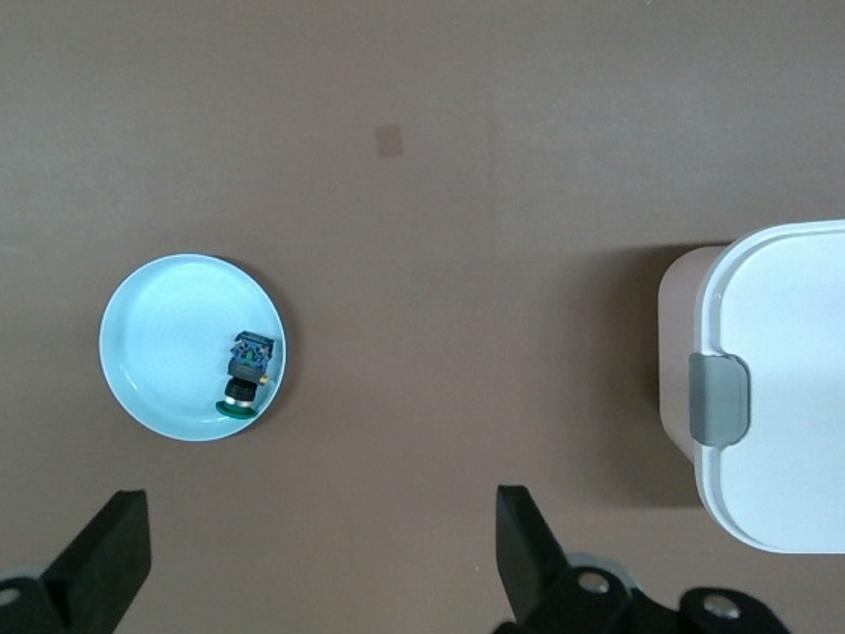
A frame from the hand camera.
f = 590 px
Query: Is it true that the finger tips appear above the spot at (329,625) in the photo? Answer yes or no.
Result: Yes.
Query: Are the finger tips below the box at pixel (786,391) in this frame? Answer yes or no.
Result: Yes.
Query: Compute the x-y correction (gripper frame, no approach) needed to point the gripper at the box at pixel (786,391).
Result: 30.4 cm to the right and 3.9 cm down.
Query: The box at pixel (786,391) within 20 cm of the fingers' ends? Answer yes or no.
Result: No.
